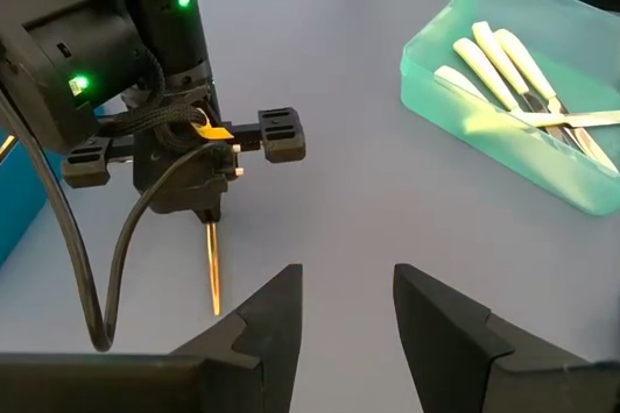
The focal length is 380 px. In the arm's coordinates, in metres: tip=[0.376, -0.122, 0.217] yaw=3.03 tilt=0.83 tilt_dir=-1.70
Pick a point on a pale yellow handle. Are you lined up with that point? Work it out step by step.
Pale yellow handle: at (467, 50)
Going straight down, the gripper lands at: (320, 367)
Offset right in the image ~ 0.177 m
Offset up in the image ~ 0.345 m
Image right, in the arm's axes = (cos(yaw), sin(yaw)) = (cos(3.03), sin(3.03)) = (-0.994, 0.111)
Image up, in the arm's axes = (-sin(yaw), cos(yaw)) = (-0.111, -0.994)
Move = offset right * image right + offset up * image up = 0.177 * (-0.994, 0.111) + 0.345 * (-0.111, -0.994) = (-0.214, -0.323) m
New position = tip + move = (0.376, -0.122) + (-0.214, -0.323) = (0.162, -0.445) m
Length of the move = sqrt((-0.214)**2 + (-0.323)**2) = 0.387 m
Lined up (within 0.02 m)? 0.387 >= 0.02, so no
